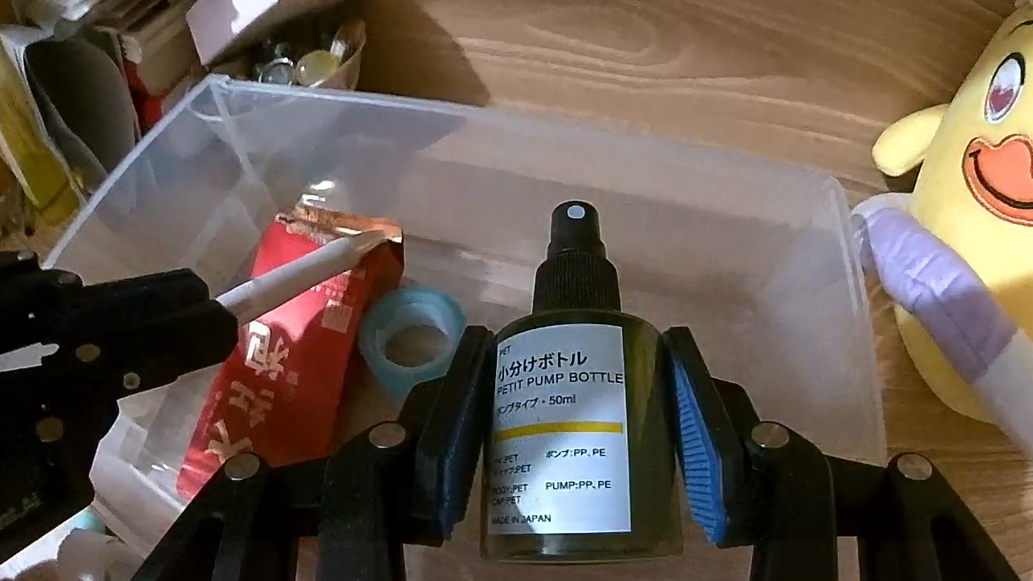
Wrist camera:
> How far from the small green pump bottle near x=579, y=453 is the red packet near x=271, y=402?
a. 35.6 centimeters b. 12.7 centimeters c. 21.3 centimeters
b. 12.7 centimeters
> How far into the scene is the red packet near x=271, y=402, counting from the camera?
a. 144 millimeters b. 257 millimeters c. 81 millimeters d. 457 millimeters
a. 144 millimeters
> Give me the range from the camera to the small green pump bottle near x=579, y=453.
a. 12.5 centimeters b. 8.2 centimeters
b. 8.2 centimeters
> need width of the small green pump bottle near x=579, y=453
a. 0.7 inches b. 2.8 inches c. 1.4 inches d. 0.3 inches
c. 1.4 inches
